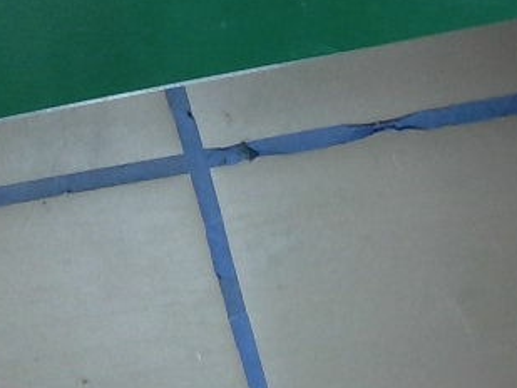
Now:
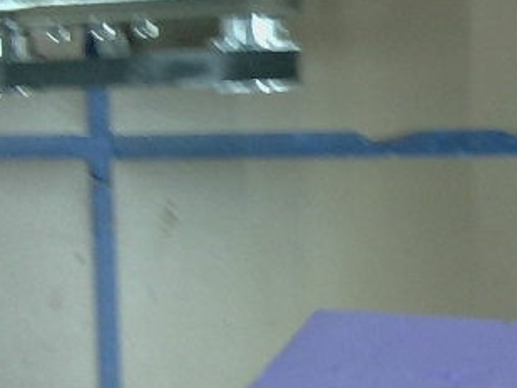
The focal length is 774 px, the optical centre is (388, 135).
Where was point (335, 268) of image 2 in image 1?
out of view
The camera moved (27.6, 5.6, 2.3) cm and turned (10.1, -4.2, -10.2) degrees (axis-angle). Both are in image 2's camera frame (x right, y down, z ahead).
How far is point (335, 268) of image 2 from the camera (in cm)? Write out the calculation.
Same point in image 1: out of view, so can't triangulate
Depth ≈ 29.8 cm
